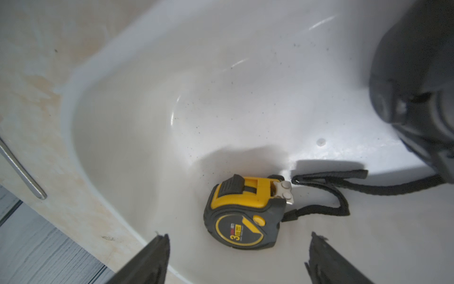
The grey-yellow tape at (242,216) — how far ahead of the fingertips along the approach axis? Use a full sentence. Along the gripper's pointing direction, the grey-yellow tape at (242,216) lies ahead of the fingertips by 17 millimeters.
